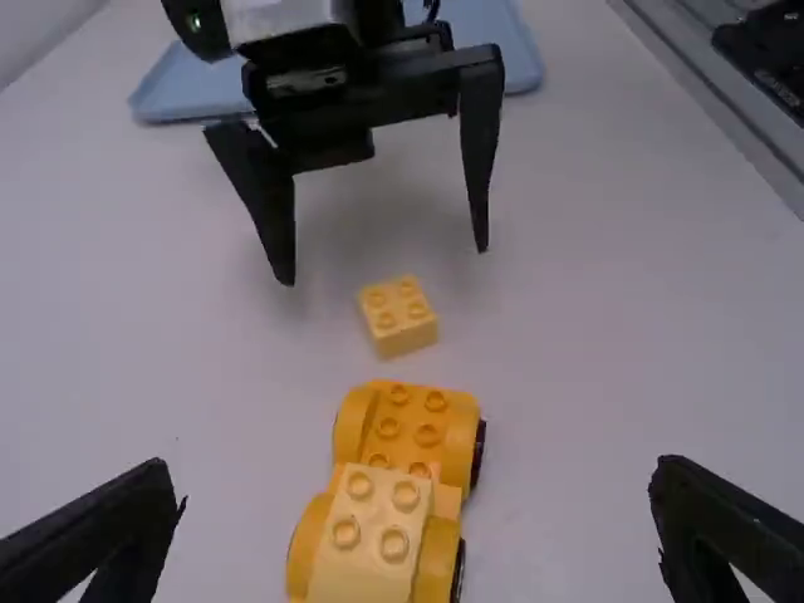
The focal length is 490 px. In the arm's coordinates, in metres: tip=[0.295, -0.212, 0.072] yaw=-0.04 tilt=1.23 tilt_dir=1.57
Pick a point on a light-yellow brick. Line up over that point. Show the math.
Light-yellow brick: pixel (366, 534)
Spot straight below the gripper: (448, 593)
Offset right in the picture ≈ -0.025 m
Offset up in the picture ≈ 0.016 m
Picture right, in the arm's axes = (cos(yaw), sin(yaw)) = (cos(-0.04), sin(-0.04)) = (0.999, -0.040)
Picture up, in the arm's axes = (-sin(yaw), cos(yaw)) = (0.040, 0.999)
Move = offset right × picture right + offset up × picture up = -0.025 × (0.999, -0.040) + 0.016 × (0.040, 0.999) = (-0.024, 0.017) m
New position = tip + move = (0.295, -0.212) + (-0.024, 0.017) = (0.271, -0.195) m
Distance to move = √((-0.024)² + 0.017²) = 0.029 m
Lined up before the move (within 0.02 m)? 0.029 ≥ 0.02, so no
